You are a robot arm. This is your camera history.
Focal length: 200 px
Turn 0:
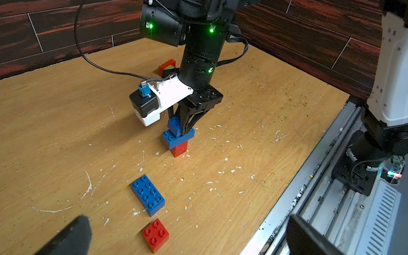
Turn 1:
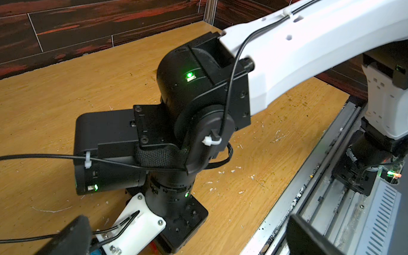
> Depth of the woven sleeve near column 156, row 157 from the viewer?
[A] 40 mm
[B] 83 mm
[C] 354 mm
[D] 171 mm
[D] 171 mm
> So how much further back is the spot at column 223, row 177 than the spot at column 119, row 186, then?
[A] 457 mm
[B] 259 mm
[B] 259 mm
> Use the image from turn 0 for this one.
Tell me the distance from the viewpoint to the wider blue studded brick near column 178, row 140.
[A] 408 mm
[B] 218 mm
[A] 408 mm
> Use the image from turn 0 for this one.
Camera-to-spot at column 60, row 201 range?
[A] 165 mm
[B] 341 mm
[B] 341 mm
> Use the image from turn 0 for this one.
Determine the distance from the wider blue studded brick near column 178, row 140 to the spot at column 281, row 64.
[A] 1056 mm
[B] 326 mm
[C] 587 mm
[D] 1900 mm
[C] 587 mm
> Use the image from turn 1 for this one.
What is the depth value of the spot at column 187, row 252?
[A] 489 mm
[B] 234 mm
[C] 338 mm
[C] 338 mm
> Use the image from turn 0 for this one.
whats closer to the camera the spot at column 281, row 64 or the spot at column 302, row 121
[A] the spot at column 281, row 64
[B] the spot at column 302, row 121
[B] the spot at column 302, row 121
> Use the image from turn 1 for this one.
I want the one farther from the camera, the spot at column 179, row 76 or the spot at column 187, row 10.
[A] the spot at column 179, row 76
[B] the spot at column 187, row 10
[B] the spot at column 187, row 10
